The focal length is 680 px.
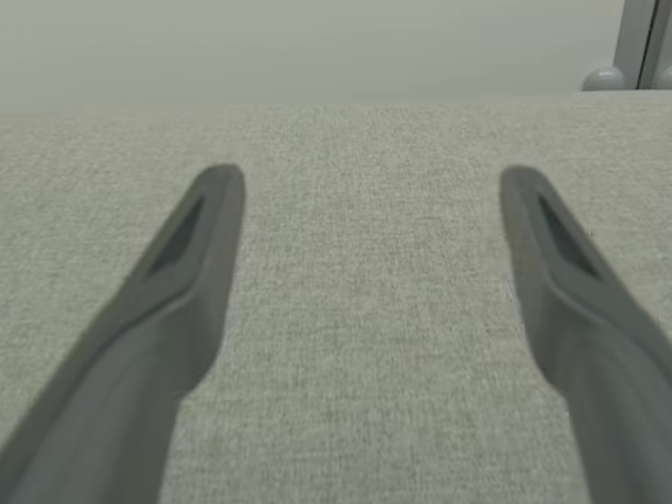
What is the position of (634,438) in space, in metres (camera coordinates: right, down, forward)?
(0.028, 0.017, 0.065)

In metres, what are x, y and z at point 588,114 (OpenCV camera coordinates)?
(0.120, -0.064, 0.306)

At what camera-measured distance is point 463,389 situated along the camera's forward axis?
184mm

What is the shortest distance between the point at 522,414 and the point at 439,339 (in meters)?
0.03

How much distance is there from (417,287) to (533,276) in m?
0.13

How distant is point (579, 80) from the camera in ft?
2.04

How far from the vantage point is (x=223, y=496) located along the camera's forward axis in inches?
6.65

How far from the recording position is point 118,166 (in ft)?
0.96

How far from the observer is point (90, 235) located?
0.826ft

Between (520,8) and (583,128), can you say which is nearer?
(583,128)

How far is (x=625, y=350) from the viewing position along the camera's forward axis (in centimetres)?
7.0

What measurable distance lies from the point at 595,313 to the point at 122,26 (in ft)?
2.02

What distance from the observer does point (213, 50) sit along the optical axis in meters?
0.62

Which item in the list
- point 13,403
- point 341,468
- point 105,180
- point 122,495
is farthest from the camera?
point 105,180

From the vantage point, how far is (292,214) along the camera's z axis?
9.94 inches

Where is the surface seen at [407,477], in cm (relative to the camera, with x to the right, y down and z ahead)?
(1.7, 5.2, 16.8)

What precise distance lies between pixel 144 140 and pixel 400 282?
0.510 ft

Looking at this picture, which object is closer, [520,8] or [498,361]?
[498,361]

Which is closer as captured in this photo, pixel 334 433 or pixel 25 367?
pixel 334 433

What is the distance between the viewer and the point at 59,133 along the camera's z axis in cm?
32.5

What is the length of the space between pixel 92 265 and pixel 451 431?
0.13m

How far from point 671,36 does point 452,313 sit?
0.52 m

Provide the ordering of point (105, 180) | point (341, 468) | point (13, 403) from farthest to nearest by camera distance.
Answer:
point (105, 180)
point (13, 403)
point (341, 468)
